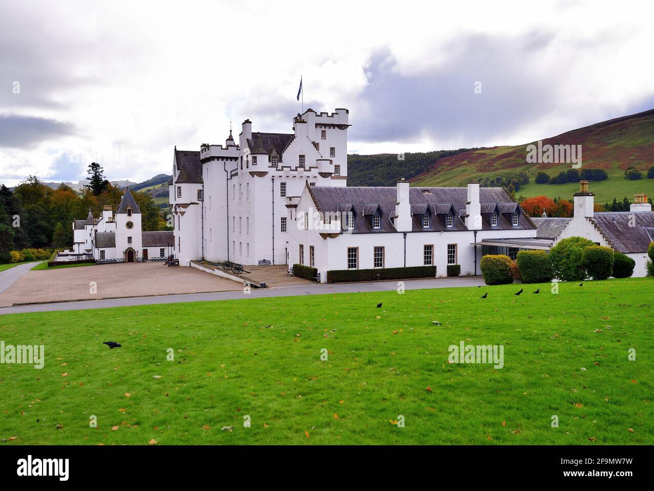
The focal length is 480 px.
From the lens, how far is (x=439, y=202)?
44.3 metres

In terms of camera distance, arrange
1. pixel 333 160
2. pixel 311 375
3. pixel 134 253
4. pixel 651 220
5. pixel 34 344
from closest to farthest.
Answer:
pixel 311 375
pixel 34 344
pixel 651 220
pixel 333 160
pixel 134 253

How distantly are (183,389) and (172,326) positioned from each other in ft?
24.7

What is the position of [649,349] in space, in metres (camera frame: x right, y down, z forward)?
(7.61, 2.45, 11.40)

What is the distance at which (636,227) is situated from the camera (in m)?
37.0

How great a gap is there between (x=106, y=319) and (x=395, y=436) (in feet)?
53.8

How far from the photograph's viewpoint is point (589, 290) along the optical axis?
20.8 metres

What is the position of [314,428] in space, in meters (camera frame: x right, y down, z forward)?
(-0.23, 3.23, 8.51)

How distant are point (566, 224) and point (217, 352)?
36.3 metres

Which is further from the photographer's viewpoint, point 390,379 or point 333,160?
point 333,160

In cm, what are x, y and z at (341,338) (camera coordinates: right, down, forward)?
(42, 275, 1422)

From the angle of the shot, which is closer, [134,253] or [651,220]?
[651,220]

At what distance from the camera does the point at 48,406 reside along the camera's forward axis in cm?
1013

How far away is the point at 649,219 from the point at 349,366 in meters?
36.4

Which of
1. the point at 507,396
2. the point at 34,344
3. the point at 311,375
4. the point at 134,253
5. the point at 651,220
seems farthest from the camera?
the point at 134,253

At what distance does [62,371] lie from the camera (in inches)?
496

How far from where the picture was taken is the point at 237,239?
5736 centimetres

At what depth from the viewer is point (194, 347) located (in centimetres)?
1438

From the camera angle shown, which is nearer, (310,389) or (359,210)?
(310,389)

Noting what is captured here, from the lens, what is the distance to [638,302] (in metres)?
16.6

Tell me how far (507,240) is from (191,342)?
34.4 m

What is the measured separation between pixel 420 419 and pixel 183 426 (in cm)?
432

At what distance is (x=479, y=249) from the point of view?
142 feet
